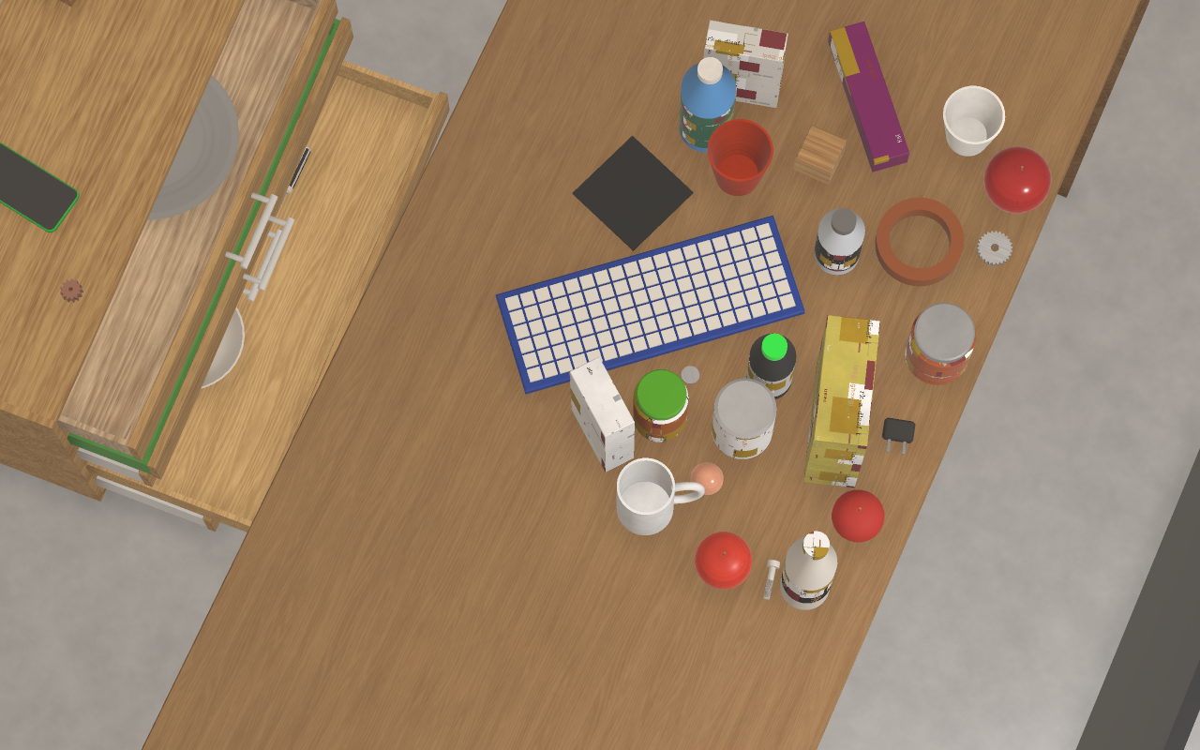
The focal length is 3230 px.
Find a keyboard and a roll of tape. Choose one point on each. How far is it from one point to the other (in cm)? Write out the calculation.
Keyboard: pixel (651, 303), depth ≈ 397.0 cm
Roll of tape: pixel (923, 210), depth ≈ 399.2 cm
Difference across the image ≈ 35.6 cm
Depth difference = 399.2 - 397.0 = 2.2 cm
Total distance = √(difference across the image² + depth difference²) = √(35.6² + 2.2²) = 35.7 cm
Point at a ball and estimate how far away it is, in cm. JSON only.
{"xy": [708, 477], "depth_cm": 388.5}
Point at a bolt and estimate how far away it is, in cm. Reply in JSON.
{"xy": [771, 577], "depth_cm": 388.0}
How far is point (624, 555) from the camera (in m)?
3.900
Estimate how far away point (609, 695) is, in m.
3.855
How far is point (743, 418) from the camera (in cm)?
383.1
